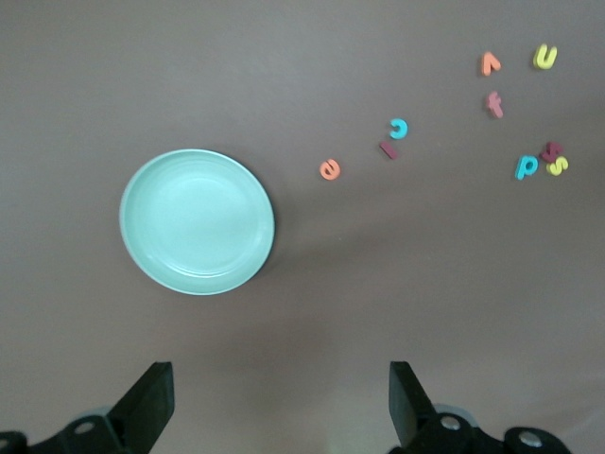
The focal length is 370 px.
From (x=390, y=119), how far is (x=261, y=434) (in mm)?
530

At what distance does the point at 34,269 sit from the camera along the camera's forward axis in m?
0.507

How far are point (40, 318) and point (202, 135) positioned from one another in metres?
0.359

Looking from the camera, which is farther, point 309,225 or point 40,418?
point 40,418

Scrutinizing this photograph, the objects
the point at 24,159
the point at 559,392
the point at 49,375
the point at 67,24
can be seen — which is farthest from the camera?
the point at 559,392

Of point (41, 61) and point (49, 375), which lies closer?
point (41, 61)

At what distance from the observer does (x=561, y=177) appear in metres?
0.513

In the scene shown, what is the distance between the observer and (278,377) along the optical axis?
0.574 meters

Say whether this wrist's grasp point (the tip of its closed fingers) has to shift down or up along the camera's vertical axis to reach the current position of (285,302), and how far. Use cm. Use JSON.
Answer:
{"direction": "down", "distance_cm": 4.2}

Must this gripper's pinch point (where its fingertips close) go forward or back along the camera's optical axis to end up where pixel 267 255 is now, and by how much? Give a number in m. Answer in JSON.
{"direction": "forward", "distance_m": 0.333}

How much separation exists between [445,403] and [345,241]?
13.12 inches

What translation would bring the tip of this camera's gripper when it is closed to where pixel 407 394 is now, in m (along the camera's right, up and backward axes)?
(0.045, 0.007, 0.042)

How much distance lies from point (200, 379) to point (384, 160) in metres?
0.429

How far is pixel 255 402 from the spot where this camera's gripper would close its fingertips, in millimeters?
475

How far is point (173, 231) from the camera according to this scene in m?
0.497

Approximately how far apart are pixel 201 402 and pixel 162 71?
487 millimetres

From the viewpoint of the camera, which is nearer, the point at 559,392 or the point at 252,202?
the point at 252,202

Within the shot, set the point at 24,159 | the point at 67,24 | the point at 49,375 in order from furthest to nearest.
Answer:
the point at 49,375 > the point at 24,159 > the point at 67,24

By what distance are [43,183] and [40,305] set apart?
179mm

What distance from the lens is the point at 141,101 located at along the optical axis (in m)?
0.458

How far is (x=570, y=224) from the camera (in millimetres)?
533

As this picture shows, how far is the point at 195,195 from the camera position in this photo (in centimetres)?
48.7

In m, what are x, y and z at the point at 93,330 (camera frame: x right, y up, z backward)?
(-0.313, -0.147, -0.536)

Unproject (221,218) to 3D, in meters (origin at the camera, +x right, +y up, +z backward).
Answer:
(-0.113, 0.018, -0.497)

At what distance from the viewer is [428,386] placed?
593 mm

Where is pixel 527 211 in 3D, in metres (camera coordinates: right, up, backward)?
(0.319, 0.028, -0.524)

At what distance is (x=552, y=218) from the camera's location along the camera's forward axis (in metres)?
0.529
